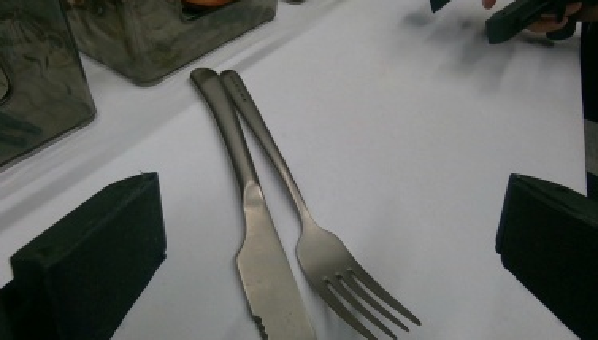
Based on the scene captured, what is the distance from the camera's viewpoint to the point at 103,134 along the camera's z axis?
0.188 meters

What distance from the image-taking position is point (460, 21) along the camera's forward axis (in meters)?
0.360

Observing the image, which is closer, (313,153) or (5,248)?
(5,248)

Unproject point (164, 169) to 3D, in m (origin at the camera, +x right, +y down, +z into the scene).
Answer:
(-0.070, 0.000, 0.178)

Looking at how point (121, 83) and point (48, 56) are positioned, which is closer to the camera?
point (48, 56)

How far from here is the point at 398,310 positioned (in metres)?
0.142

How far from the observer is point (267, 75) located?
0.245 metres

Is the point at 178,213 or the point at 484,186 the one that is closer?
the point at 178,213

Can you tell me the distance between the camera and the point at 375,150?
8.25 inches

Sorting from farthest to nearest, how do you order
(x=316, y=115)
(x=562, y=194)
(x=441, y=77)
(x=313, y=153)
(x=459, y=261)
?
(x=441, y=77)
(x=316, y=115)
(x=313, y=153)
(x=459, y=261)
(x=562, y=194)

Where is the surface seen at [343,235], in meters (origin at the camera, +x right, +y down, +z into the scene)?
(0.021, 0.032, 0.166)

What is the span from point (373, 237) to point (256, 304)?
0.064m

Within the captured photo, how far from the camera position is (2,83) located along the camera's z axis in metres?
0.150

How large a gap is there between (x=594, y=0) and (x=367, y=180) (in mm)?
221

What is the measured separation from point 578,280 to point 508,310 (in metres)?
0.103

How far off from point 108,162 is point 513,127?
0.857ft

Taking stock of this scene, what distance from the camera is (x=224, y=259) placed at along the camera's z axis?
0.492 ft

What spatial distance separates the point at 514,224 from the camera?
0.253 ft

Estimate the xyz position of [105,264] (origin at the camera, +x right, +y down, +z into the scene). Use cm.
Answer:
(-3.7, 1.8, 6.6)

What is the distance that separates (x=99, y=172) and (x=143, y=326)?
82 mm

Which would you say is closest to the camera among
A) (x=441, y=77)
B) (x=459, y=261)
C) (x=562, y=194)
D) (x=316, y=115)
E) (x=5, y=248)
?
(x=562, y=194)

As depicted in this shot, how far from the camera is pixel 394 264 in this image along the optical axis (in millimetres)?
160

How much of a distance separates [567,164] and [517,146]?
0.032 meters
